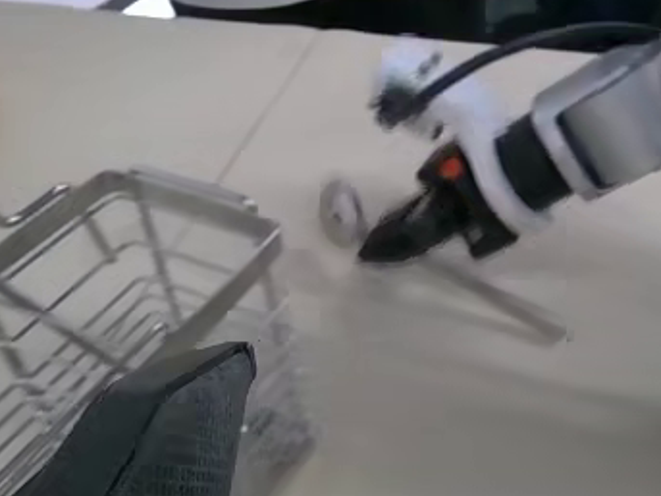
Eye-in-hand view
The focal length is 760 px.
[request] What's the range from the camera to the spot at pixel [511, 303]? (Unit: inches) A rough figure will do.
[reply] 16 inches
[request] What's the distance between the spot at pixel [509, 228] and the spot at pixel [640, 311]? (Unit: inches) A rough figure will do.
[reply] 4 inches
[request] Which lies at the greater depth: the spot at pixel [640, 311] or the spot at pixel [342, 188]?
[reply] The spot at pixel [342, 188]
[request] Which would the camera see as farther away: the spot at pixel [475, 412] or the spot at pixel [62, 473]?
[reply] The spot at pixel [475, 412]
